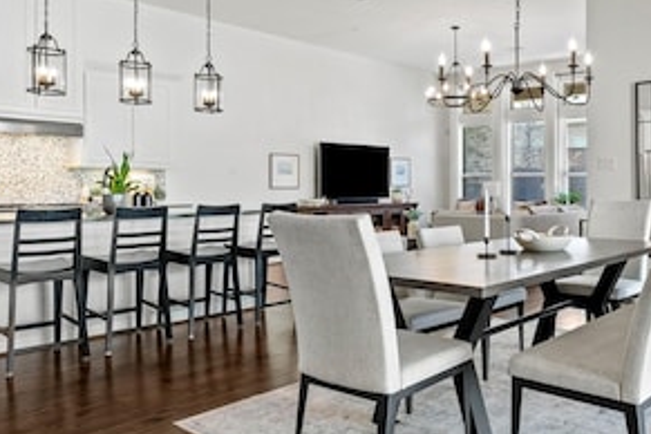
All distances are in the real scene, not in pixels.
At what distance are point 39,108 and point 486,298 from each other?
19.0 ft

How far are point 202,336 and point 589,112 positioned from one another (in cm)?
371

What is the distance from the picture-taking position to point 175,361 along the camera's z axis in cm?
435

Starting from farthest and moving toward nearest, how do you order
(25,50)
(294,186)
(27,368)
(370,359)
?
(294,186) → (25,50) → (27,368) → (370,359)

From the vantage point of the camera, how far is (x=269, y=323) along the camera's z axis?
528cm

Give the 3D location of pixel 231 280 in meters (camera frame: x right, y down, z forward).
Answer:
(-0.72, 0.52, 5.81)

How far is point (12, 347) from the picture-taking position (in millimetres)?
4175

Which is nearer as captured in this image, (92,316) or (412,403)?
(412,403)

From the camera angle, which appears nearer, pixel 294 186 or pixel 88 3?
pixel 88 3

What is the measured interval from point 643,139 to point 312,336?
4.00 metres

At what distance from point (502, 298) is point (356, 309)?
1.52 m

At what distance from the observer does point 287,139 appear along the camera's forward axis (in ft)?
31.2

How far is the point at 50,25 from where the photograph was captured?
6930mm

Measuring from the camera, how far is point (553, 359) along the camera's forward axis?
2.21m

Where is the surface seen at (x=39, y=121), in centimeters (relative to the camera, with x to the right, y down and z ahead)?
(-268, -95, 715)

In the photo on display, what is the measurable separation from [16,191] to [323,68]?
14.5 feet

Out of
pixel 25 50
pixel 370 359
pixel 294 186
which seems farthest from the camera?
pixel 294 186

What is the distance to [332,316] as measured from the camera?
7.71ft

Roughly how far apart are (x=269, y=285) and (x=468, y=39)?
15.5 ft

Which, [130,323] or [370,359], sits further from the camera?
[130,323]

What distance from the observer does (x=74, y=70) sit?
23.9 feet

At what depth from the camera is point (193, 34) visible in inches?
334

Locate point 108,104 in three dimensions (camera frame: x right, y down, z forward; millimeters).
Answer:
(-2250, -1253, 7769)
